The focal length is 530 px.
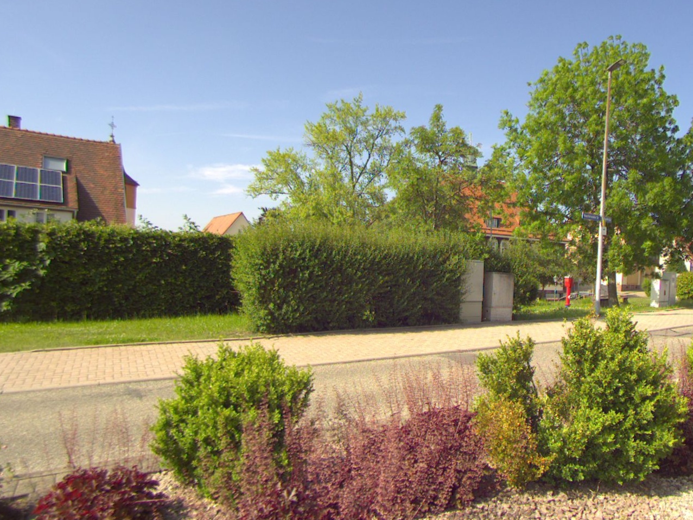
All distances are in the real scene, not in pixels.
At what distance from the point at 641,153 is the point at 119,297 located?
19.0 metres

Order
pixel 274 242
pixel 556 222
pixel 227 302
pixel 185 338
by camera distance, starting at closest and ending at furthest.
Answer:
pixel 185 338, pixel 274 242, pixel 227 302, pixel 556 222

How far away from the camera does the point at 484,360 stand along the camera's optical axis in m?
8.40

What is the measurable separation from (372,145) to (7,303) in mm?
31565

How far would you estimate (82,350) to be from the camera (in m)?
8.73

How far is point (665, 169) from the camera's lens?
853 inches

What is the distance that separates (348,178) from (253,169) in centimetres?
886

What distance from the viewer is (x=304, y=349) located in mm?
9079

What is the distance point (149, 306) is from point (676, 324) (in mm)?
14036

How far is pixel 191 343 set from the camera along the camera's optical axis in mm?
9403

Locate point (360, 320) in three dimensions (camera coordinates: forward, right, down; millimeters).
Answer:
(11509, 323, 1248)

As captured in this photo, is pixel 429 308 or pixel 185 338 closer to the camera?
pixel 185 338

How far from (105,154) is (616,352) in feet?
114

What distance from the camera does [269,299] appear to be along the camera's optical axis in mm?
10530

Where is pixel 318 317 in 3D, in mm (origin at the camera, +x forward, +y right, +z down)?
(11170, -548, 1139)

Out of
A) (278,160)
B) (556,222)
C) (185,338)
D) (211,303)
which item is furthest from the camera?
(278,160)

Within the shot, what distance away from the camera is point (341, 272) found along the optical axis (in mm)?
10991

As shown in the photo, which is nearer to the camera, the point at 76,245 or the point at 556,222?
the point at 76,245

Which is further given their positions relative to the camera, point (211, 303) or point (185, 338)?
point (211, 303)

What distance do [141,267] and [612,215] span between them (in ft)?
52.6

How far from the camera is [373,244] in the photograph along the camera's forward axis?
1147cm

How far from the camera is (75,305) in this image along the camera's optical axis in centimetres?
1324

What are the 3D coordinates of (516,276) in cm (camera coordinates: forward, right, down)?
(1364, 448, 42)
